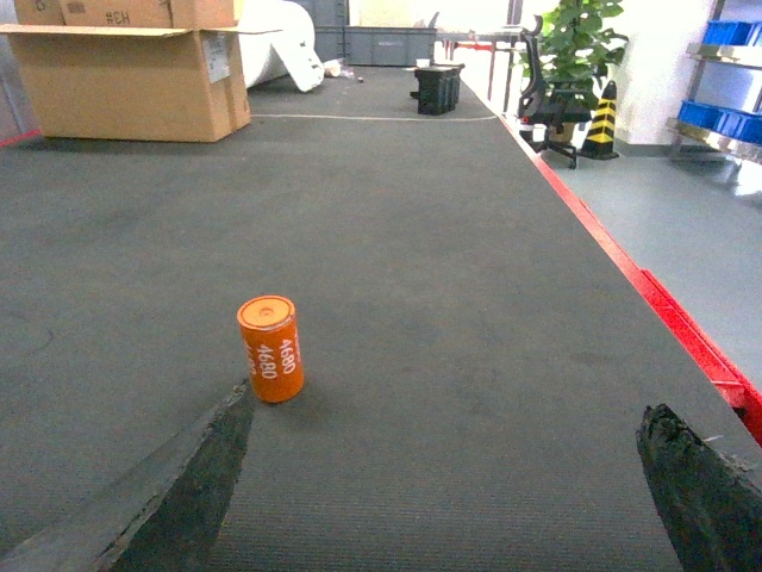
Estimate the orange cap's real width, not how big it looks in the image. roughly 4.1 cm
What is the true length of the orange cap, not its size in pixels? around 9.2 cm
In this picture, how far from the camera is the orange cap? That's 37.5 cm.
